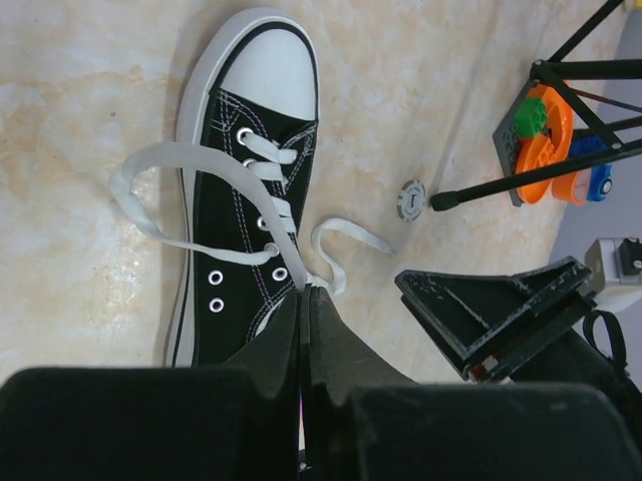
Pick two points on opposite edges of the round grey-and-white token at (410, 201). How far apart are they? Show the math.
Physical span ~ 3.9 cm
Edge pixels: (402, 219), (420, 183)
Span in the image = sqrt((420 - 402)**2 + (219 - 183)**2) = 40 px
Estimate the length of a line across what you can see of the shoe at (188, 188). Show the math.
Physical span ~ 11.9 cm
Edge pixels: (113, 193), (308, 182)
Span in the image = sqrt((308 - 113)**2 + (193 - 182)**2) = 195 px
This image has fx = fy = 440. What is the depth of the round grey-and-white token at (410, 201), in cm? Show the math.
Distance = focal length * physical span / span in the image = 440 * 3.9 / 40 = 42.9 cm
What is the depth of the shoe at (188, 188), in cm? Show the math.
Distance = focal length * physical span / span in the image = 440 * 11.9 / 195 = 26.9 cm
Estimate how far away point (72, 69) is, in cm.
20.7
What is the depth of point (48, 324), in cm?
23.0
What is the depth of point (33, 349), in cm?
22.8
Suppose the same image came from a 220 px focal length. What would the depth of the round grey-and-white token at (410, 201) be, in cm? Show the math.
Distance = focal length * physical span / span in the image = 220 * 3.9 / 40 = 21.4 cm
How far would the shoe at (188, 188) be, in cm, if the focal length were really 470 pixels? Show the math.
Distance = focal length * physical span / span in the image = 470 * 11.9 / 195 = 28.7 cm
